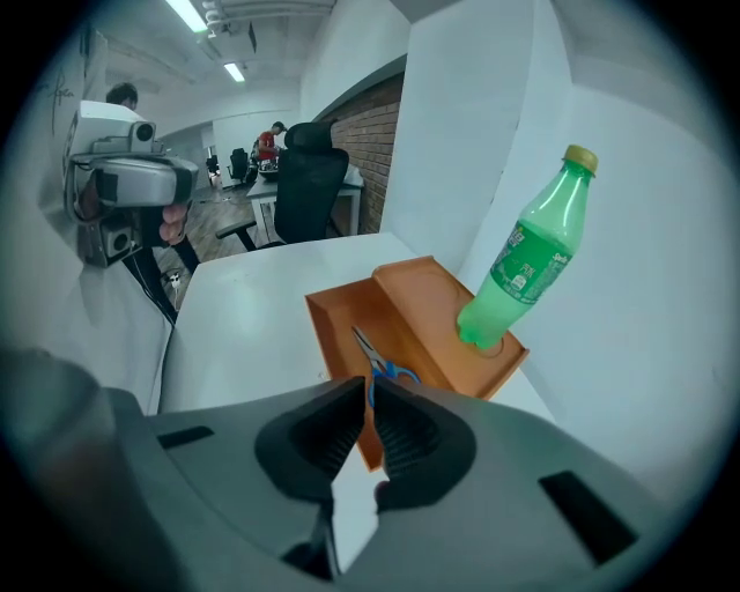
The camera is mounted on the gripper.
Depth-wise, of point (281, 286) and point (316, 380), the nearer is point (316, 380).
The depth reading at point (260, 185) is 109.7 cm.
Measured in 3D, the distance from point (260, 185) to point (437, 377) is 159.0 cm.
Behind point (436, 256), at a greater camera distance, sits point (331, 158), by 23.4 cm.
